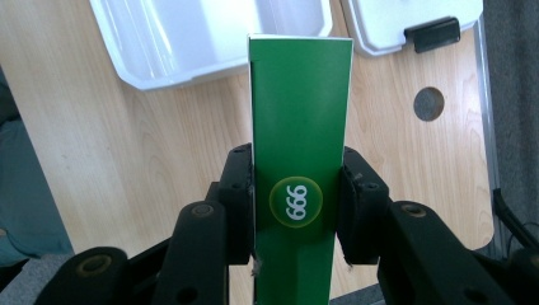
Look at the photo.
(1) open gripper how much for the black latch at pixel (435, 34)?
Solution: A gripper closing on the black latch at pixel (435, 34) needs an opening of about 34 mm.
